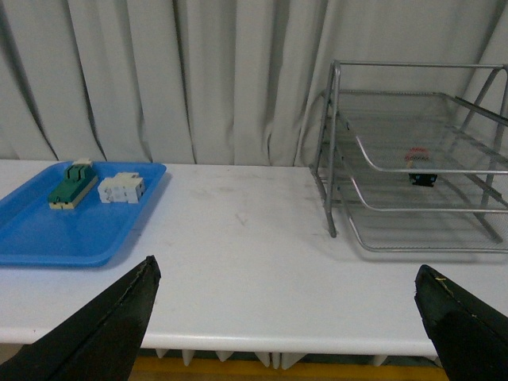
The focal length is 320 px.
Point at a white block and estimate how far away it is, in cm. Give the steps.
Pixel: (121, 190)
Edges: (98, 186), (144, 188)
Size in pixels = sqrt((144 - 98)^2 + (188 - 186)^2) = 46 px
True size: about 8.3 cm
Depth = focal length * true size / size in pixels = 320 * 8.3 / 46 = 57.7 cm
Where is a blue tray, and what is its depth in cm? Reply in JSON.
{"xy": [72, 223], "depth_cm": 55.5}
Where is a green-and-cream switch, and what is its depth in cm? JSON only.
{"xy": [70, 185], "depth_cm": 60.8}
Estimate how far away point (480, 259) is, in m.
0.50
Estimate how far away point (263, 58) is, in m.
0.61
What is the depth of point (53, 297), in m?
0.42
